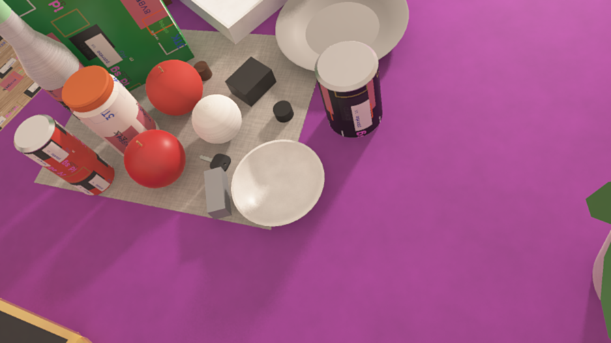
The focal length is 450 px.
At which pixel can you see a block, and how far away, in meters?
(251, 81), 0.634 meters

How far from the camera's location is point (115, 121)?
1.875 ft

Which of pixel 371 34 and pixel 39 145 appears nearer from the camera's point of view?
pixel 39 145

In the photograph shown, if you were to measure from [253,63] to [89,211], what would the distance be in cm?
31.2

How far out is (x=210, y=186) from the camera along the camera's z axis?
57.4cm

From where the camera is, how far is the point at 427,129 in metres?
0.579

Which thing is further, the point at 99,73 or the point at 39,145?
the point at 99,73

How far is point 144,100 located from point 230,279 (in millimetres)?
330

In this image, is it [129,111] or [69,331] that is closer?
[69,331]

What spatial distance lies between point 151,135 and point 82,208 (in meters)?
0.164

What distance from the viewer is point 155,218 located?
0.600m

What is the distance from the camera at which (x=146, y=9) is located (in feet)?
2.025

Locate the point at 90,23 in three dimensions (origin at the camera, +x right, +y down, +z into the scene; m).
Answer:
(-0.287, -0.198, 0.597)

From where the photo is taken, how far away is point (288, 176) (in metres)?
0.581

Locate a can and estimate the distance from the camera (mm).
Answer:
[63,154], 547 mm

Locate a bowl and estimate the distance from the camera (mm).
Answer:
(277, 182), 580 mm

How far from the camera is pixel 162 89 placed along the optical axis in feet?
1.999

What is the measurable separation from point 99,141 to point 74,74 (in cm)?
14.2

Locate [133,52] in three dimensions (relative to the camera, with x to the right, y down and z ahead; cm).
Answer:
(-25.4, -17.6, 66.0)

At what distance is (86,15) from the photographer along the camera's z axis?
58.6 cm
